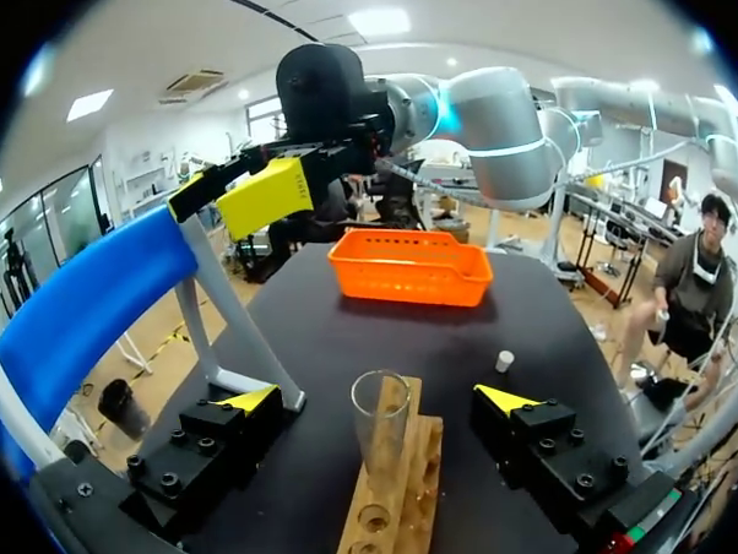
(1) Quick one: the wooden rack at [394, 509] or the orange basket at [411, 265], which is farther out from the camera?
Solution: the orange basket
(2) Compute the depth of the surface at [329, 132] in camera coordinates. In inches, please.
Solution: 6.3 in
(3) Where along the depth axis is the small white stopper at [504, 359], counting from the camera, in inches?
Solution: 12.2 in
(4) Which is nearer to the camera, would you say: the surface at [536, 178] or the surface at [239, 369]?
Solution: the surface at [536, 178]
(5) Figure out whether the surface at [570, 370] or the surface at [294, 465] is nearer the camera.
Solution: the surface at [294, 465]
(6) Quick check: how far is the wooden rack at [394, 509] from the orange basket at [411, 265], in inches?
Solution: 13.9 in
